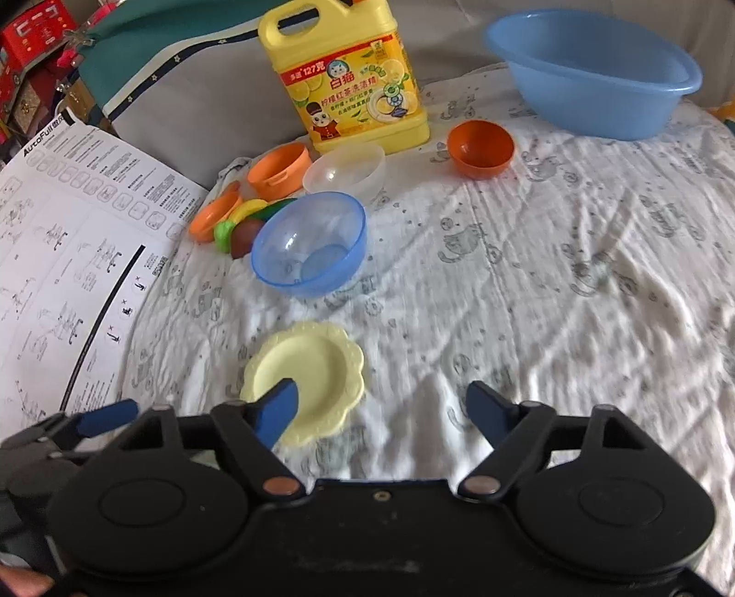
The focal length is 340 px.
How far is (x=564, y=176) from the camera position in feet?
0.898

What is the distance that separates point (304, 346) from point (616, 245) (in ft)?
0.838

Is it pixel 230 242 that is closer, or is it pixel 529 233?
pixel 529 233

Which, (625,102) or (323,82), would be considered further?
(323,82)

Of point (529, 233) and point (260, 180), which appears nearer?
point (529, 233)

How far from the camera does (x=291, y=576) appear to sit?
3.5 centimetres

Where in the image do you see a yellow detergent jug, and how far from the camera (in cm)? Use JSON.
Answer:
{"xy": [348, 74], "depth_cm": 31.1}

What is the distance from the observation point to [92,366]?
34.7 cm

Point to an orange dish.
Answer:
(215, 215)

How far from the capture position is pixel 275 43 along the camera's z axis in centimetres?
28.9

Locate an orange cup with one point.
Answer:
(278, 167)

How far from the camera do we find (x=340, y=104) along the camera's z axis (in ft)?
1.126

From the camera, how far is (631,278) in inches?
7.72

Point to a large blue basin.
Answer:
[592,71]

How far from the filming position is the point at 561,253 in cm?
23.3

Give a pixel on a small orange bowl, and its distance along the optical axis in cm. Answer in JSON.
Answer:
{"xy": [480, 147], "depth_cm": 30.6}

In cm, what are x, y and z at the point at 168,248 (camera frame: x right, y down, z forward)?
(-36.9, -9.6, 50.9)

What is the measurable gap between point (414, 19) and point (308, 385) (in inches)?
19.90

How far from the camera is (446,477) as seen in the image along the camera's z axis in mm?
170

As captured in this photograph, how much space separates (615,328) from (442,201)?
19.0 centimetres

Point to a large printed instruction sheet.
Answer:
[60, 256]

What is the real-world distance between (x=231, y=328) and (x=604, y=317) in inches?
12.35

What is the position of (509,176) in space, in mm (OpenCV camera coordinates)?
(125, -122, 297)
